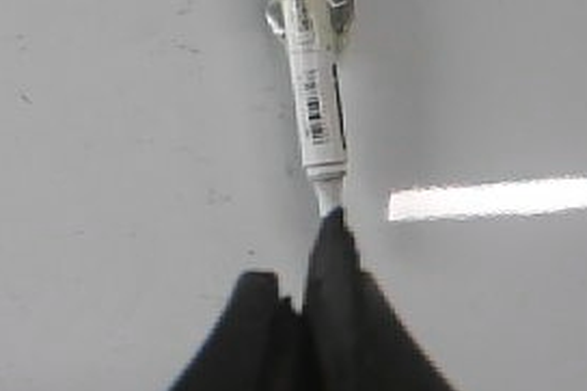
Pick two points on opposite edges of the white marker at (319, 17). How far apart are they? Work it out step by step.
Physical span ≈ 2.9 cm
Edges: (266, 21), (352, 15)
Span in the image = √((352 − 266)² + (21 − 15)²) = 86 px
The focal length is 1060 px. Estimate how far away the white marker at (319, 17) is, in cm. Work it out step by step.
Distance from the camera = focal length × physical span ÷ span in the image = 1060 × 2.9 ÷ 86 = 35.7 cm
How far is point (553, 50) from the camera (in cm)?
36.5
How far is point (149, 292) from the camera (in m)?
0.35
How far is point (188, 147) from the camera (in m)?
0.36
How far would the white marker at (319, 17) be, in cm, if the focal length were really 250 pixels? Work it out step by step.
Distance from the camera = focal length × physical span ÷ span in the image = 250 × 2.9 ÷ 86 = 8.4 cm
